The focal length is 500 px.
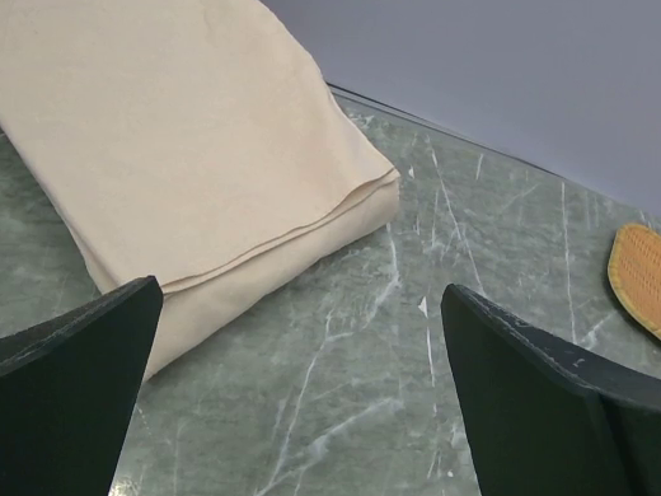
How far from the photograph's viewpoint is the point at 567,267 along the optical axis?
659mm

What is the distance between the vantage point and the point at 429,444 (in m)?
0.44

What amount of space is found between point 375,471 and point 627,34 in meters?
0.58

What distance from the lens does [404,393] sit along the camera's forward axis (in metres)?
0.46

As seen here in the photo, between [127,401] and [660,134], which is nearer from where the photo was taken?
[127,401]

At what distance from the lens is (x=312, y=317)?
46.7cm

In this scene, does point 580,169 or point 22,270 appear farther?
point 580,169

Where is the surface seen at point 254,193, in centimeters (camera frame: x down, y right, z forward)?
(-4.5, -6.3, 41.4)

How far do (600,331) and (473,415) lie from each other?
0.58 meters

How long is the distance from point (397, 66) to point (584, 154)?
0.33 m

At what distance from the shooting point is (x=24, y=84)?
1.228 ft

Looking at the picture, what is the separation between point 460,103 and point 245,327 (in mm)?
463

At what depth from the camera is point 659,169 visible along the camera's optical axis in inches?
30.48

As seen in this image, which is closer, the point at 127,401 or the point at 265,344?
the point at 127,401

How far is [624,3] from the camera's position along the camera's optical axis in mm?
573

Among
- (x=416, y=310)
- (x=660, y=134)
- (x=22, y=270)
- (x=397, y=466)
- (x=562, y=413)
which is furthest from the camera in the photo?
(x=660, y=134)

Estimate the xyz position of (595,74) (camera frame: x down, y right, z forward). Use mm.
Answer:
(-229, 349, 651)

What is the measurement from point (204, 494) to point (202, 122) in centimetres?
30.3

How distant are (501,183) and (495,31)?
8.08 inches

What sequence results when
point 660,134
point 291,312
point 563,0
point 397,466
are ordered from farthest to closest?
point 660,134 → point 563,0 → point 291,312 → point 397,466

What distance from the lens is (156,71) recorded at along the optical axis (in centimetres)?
45.7

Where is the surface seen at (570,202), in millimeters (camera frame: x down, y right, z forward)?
(-68, 359, 748)

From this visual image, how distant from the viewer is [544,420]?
0.08m
